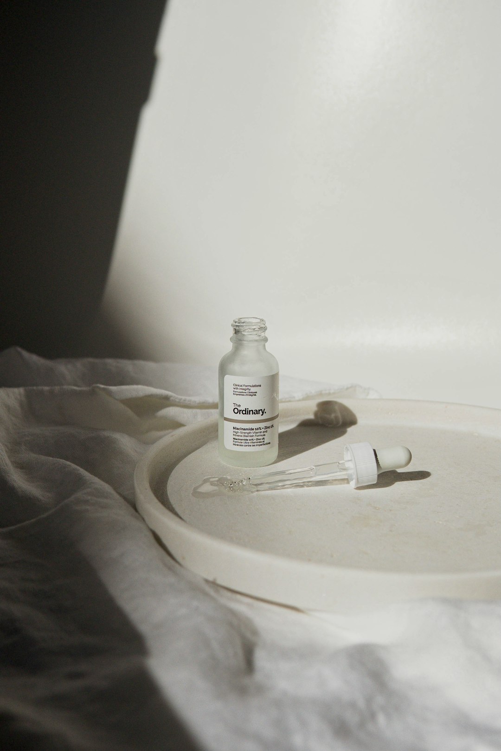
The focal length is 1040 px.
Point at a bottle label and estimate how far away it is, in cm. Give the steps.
Pixel: (251, 412)
Endpoints: (249, 450), (252, 375)
Span in pixels = sqrt((252 - 249)^2 + (450 - 375)^2) = 75 px
Physical span ≈ 4.0 cm
Depth = focal length * physical span / span in pixels = 1040 * 4.0 / 75 = 55.5 cm
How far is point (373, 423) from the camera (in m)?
0.65
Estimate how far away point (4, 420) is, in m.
0.63
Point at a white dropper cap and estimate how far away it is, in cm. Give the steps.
Pixel: (372, 462)
Endpoints: (346, 467), (411, 454)
Span in pixels = sqrt((411 - 346)^2 + (467 - 454)^2) = 66 px
Physical span ≈ 3.4 cm
Depth = focal length * physical span / span in pixels = 1040 * 3.4 / 66 = 53.6 cm
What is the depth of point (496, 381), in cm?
79.0
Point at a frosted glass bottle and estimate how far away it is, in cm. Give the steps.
Pixel: (248, 397)
Endpoints: (248, 318), (248, 466)
Span in pixels = 466 - 318 = 148 px
Physical span ≈ 8.0 cm
Depth = focal length * physical span / span in pixels = 1040 * 8.0 / 148 = 56.2 cm
